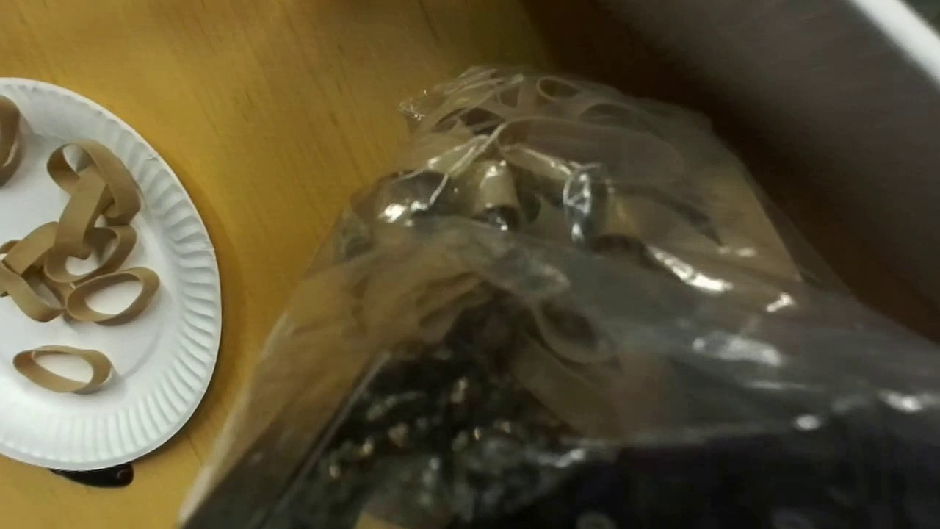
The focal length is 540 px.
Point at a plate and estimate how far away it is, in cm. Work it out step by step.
Pixel: (172, 323)
Edge pixels: (110, 112), (110, 467)
Apparent size = 467 - 112 = 355 px
True size ≈ 20.2 cm
Distance = focal length * true size / apparent size = 540 * 20.2 / 355 = 30.7 cm
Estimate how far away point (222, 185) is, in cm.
28.6
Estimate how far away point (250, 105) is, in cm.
27.6
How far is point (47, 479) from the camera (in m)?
0.345
